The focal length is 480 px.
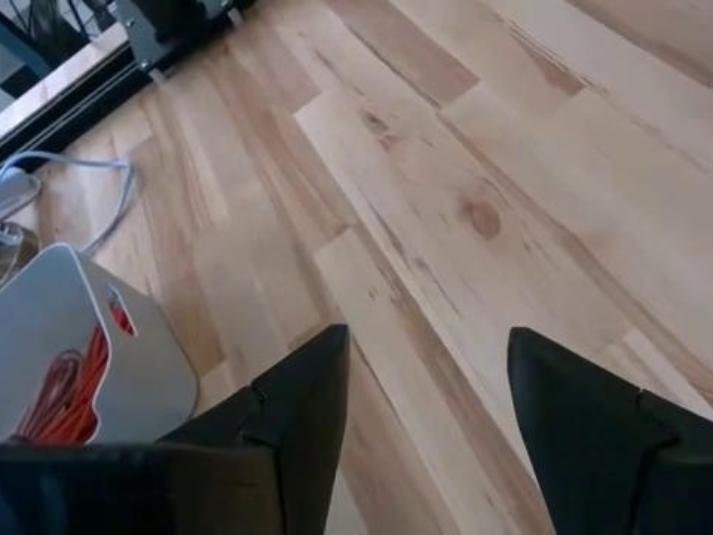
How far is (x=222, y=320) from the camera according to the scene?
1.198 ft

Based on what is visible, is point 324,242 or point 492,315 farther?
point 324,242

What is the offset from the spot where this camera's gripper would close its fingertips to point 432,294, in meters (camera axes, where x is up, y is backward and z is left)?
(0.003, -0.191, -0.030)

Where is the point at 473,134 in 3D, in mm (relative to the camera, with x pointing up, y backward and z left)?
(96, -341, -84)

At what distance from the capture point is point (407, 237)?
326 mm

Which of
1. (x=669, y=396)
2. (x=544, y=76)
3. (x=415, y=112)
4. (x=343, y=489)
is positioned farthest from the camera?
(x=415, y=112)

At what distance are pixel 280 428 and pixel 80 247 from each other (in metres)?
0.49

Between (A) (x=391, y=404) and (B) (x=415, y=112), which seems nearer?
(A) (x=391, y=404)

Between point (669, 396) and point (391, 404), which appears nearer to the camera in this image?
point (669, 396)

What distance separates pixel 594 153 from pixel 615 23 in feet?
0.38

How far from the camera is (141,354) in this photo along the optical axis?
30.6cm

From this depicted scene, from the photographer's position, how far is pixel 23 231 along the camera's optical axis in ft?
1.69

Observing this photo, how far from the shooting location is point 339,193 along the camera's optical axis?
370mm

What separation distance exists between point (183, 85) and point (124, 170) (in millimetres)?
114

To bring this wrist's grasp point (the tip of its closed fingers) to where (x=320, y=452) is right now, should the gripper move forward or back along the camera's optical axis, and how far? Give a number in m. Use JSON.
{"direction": "back", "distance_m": 0.030}

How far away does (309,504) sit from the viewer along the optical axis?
73 mm

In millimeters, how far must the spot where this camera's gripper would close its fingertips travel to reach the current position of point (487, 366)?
170

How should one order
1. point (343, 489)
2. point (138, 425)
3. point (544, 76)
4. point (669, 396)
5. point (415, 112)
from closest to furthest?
point (669, 396) → point (343, 489) → point (138, 425) → point (544, 76) → point (415, 112)

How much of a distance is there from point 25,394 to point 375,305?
28.4 centimetres

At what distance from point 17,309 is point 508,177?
1.163ft

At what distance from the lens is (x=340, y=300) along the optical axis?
0.33 m

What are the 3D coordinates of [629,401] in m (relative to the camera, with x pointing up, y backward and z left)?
(-0.020, -0.067, -0.040)

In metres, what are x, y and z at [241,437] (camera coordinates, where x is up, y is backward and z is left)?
(-0.021, -0.061, 0.014)

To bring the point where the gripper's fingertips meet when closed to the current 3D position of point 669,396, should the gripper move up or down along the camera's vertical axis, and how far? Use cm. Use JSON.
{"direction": "down", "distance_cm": 4.3}

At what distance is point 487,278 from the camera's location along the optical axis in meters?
0.29

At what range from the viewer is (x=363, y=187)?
14.29 inches

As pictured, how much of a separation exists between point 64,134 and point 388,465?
538mm
